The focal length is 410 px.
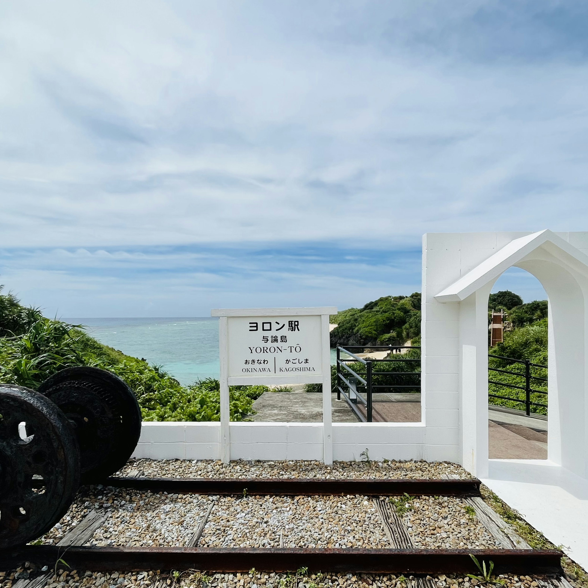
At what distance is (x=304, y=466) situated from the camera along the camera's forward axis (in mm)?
4808

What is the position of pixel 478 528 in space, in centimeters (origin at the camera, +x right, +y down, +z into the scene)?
(155, 198, 347)

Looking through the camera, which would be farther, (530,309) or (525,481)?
(530,309)

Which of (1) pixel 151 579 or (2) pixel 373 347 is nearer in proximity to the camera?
(1) pixel 151 579

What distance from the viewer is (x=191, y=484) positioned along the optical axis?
13.4 ft

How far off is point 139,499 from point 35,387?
3.26 metres

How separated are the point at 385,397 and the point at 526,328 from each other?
13.0 m

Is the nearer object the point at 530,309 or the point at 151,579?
the point at 151,579

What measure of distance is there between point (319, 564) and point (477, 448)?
2.47m

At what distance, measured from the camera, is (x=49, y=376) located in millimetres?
6329

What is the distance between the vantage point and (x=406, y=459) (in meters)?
5.01

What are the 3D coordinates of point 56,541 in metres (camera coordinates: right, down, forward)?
(-1.92, 2.00, 3.19)

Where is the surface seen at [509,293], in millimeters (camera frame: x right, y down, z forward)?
(14053, 67, 27573)

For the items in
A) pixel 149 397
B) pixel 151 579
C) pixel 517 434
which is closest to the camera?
pixel 151 579

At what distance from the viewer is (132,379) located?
8015 millimetres

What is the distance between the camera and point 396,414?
6789 mm

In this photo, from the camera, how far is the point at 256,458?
5023 mm

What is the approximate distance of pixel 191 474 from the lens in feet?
15.0

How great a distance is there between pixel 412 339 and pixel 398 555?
66.7ft

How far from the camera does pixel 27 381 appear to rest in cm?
620

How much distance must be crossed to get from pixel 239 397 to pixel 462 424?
458cm

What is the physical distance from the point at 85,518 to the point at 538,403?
38.0 ft

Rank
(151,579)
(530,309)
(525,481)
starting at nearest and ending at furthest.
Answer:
(151,579), (525,481), (530,309)
